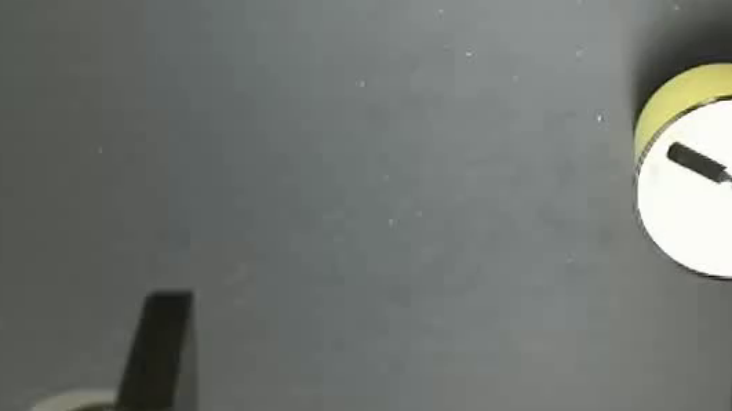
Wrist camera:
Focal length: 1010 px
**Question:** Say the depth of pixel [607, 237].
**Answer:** 24.5 in.

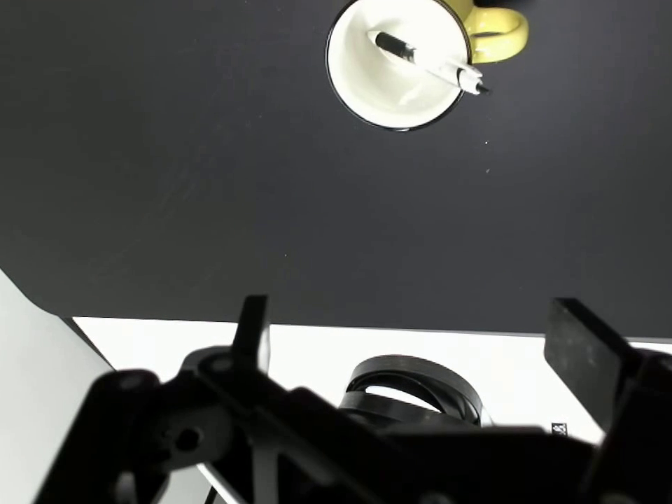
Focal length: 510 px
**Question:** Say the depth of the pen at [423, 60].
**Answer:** 13.8 in.

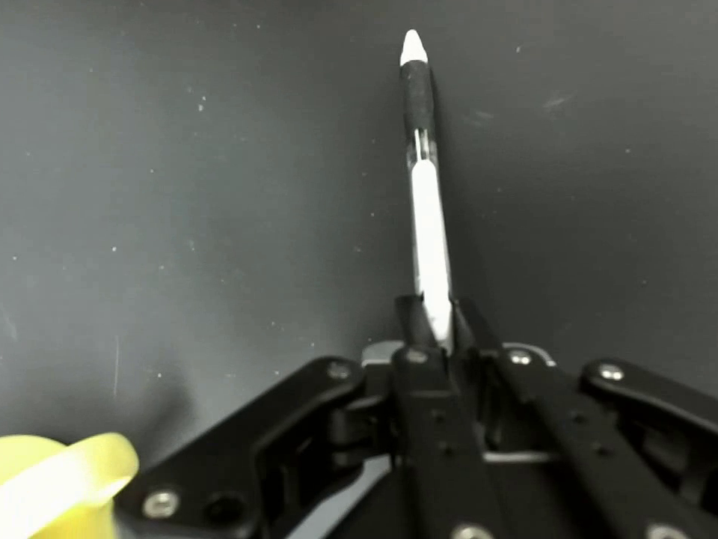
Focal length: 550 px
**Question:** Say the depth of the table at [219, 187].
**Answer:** 8.8 in.

